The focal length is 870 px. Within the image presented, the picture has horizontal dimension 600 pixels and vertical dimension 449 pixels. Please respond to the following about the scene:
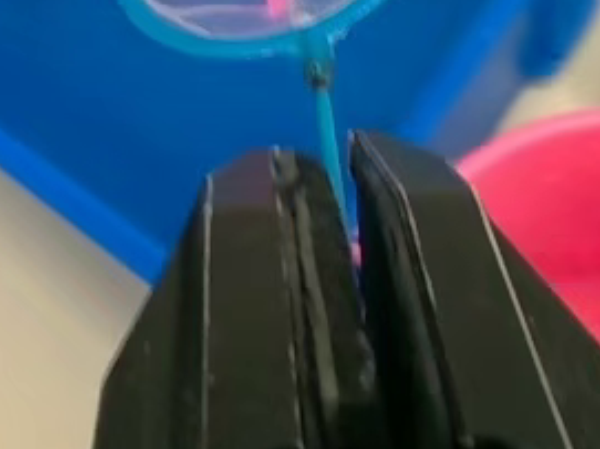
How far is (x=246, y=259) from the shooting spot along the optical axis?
6.9 centimetres

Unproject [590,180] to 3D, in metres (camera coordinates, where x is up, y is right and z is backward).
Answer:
(0.011, 0.071, -0.214)

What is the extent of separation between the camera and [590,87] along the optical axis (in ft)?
0.948

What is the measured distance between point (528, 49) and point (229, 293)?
229 mm

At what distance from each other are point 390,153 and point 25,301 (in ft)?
0.870

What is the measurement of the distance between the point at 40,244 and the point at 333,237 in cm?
27.4

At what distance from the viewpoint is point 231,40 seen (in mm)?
171

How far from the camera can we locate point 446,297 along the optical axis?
2.60 inches

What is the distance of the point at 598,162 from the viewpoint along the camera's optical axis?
20.9 cm

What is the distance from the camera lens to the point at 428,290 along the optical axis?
6.6 cm

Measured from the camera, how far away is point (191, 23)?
176 mm

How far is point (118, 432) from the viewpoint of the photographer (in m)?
0.062

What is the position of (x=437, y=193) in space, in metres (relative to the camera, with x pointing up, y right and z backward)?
(0.003, 0.012, -0.075)

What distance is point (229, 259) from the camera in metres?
0.068

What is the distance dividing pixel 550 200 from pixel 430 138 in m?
0.033

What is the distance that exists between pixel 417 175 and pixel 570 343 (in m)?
0.020

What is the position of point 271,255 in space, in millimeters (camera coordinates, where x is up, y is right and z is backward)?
(-2, -2, -69)
